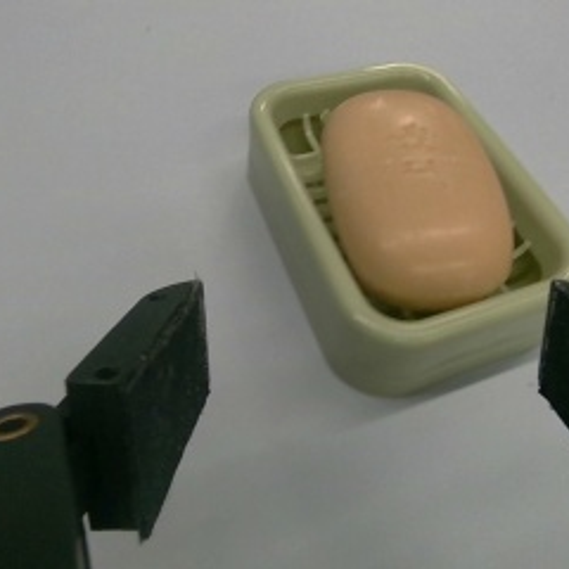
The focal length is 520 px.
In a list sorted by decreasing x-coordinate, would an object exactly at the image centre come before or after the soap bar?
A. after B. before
A

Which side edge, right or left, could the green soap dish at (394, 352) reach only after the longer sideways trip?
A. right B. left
B

